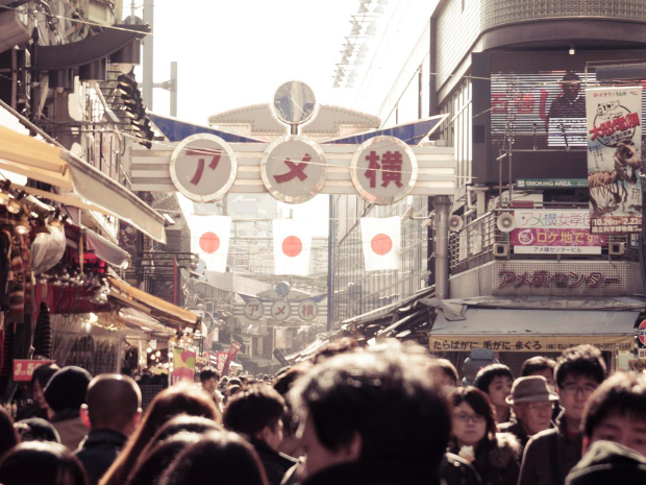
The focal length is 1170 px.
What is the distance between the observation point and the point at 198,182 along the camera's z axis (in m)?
26.0

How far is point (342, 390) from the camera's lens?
7.61 feet

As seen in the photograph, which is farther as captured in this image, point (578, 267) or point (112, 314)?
point (578, 267)

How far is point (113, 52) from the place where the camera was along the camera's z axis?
55.5 ft

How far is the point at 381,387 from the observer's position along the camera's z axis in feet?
7.59

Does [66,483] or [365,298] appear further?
[365,298]

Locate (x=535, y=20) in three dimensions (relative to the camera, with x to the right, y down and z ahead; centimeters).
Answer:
(606, -634, 3356)

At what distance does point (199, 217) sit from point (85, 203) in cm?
1906

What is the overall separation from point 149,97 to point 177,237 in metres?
11.2

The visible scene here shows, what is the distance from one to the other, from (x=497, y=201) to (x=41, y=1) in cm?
1859

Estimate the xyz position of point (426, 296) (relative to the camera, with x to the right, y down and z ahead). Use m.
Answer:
(3.63, 1.90, 41.10)

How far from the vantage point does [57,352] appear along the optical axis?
70.1 ft

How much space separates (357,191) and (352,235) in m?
42.8

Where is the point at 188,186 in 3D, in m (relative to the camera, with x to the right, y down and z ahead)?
(-2.98, -1.24, 25.99)

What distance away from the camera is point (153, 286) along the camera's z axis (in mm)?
46643

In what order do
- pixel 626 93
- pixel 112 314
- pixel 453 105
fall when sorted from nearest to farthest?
pixel 112 314 < pixel 626 93 < pixel 453 105

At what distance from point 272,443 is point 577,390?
153cm

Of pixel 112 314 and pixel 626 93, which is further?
pixel 626 93

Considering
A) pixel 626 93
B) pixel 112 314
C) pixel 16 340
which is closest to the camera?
pixel 16 340

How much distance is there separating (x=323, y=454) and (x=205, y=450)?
792mm

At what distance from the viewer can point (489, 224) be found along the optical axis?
3237 cm

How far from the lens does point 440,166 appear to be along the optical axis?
2583 centimetres

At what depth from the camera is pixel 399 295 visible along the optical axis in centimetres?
5353
